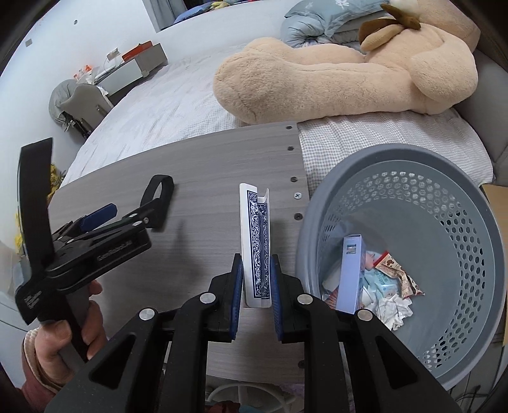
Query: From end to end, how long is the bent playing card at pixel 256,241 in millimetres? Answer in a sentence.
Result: The maximum extent of the bent playing card at pixel 256,241 is roughly 84 mm.
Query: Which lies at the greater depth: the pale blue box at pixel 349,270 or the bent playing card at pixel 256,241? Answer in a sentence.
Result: As for the pale blue box at pixel 349,270 and the bent playing card at pixel 256,241, the farther away is the pale blue box.
